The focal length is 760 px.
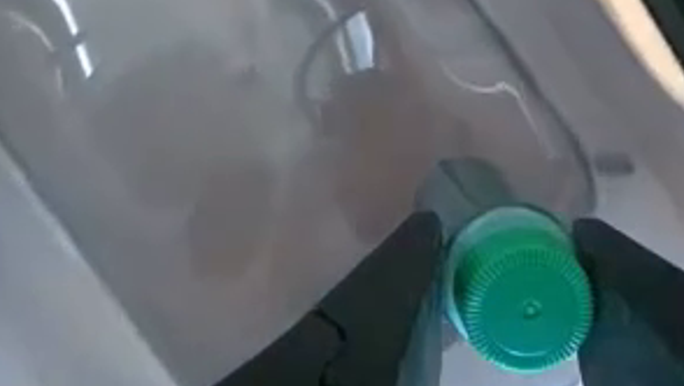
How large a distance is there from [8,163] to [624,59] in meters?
0.163

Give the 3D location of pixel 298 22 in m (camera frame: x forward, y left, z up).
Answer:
(0.196, 0.011, 0.045)

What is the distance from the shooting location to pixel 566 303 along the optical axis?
88 mm

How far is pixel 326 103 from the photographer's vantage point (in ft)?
0.649

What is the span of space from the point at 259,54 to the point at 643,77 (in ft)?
0.337

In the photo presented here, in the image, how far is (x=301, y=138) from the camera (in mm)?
199

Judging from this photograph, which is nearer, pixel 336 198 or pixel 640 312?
pixel 640 312

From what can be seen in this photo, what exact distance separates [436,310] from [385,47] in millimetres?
118

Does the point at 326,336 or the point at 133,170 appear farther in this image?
the point at 133,170

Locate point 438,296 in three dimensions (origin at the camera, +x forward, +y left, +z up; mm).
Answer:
(91, -12, -12)

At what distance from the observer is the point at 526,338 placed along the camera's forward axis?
0.089 metres

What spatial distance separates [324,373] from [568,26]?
154 millimetres

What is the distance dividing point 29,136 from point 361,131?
84 millimetres

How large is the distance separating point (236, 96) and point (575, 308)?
12.9 cm

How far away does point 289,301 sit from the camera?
0.203m

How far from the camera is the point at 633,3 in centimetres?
19.2

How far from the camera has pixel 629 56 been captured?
0.193 m

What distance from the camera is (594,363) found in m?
0.091

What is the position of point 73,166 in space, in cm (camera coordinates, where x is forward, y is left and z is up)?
(20.1, 6.7, 0.7)

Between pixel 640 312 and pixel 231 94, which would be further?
pixel 231 94

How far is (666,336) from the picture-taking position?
69mm
